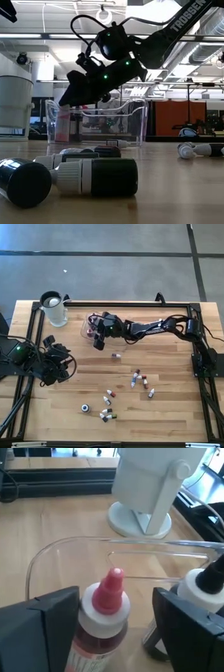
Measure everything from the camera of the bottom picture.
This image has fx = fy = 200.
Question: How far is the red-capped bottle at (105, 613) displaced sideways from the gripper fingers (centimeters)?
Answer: 0.8 to the left

